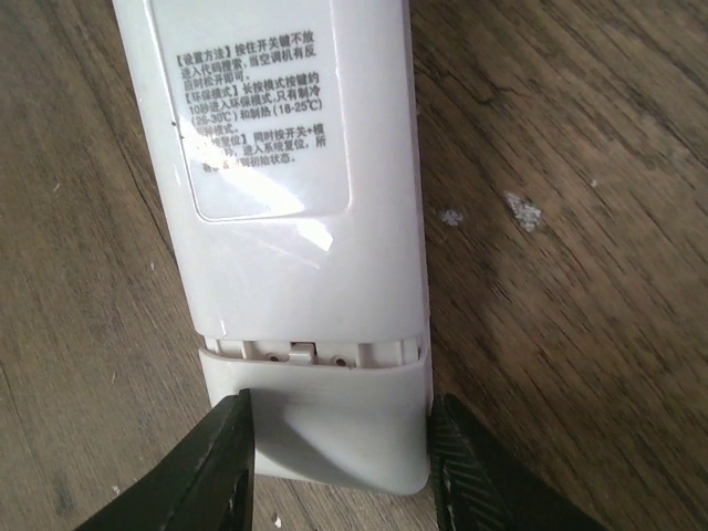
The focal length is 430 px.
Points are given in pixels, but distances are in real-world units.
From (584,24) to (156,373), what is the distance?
15.4 centimetres

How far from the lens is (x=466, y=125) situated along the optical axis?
0.346 ft

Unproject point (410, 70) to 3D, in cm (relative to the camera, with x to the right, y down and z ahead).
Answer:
(1.1, -3.6, 7.9)

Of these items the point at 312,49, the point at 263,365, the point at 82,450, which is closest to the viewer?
the point at 312,49

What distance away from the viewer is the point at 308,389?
3.64 inches

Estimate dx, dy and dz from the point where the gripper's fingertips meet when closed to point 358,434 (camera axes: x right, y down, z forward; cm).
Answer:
(0.0, 0.2, -0.2)

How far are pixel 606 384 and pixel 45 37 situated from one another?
224 mm

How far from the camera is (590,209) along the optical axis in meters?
0.10

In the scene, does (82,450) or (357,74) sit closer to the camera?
(357,74)

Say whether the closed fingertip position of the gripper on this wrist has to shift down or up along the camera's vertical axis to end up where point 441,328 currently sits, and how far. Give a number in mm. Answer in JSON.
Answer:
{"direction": "up", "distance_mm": 19}

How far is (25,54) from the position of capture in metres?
0.17

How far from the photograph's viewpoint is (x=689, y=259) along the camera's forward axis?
0.09 m

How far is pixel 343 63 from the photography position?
72 millimetres

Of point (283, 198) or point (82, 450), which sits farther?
point (82, 450)

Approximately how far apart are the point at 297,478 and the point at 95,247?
0.363ft

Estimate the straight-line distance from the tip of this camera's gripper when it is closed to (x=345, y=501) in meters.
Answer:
0.03

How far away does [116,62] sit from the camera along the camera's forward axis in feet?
0.50

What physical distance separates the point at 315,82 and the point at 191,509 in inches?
2.74

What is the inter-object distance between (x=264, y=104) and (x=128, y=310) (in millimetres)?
102

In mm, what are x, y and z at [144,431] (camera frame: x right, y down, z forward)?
(-69, 55, 142)

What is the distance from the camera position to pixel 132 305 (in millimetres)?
146

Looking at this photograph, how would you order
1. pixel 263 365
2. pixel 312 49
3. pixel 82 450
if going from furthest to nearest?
pixel 82 450, pixel 263 365, pixel 312 49

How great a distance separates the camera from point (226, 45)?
0.07m

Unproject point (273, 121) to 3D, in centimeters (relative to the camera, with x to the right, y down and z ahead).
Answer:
(-1.4, -2.6, 7.7)

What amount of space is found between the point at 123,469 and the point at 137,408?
22 mm

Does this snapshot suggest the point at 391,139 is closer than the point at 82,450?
Yes

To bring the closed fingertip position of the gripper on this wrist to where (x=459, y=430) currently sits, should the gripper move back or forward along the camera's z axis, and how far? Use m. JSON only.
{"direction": "back", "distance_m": 0.021}
